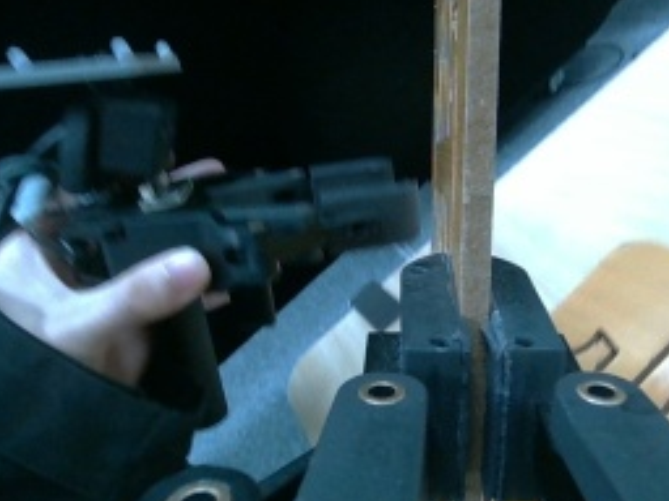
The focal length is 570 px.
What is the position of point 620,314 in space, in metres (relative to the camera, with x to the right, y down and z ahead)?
(0.113, 0.025, 0.210)

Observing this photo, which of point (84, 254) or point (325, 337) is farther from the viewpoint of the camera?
point (325, 337)

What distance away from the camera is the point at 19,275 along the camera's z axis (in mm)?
228

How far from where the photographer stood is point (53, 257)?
0.229 metres

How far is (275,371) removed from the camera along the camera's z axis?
4.933 ft

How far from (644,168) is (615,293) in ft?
0.300

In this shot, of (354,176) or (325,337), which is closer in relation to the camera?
(354,176)

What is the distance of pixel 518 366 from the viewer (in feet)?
0.240

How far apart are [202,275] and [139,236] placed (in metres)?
0.026

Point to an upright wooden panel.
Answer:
(466, 110)

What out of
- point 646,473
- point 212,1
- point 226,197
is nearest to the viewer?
point 646,473

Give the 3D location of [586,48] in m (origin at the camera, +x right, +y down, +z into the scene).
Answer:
(0.708, -0.571, 1.526)

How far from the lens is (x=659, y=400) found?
0.176m

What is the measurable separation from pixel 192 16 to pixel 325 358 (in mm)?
886

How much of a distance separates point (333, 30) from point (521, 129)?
683 millimetres

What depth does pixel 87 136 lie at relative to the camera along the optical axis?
0.710ft

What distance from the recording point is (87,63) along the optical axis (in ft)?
0.700

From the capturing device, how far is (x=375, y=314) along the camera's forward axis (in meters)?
0.330
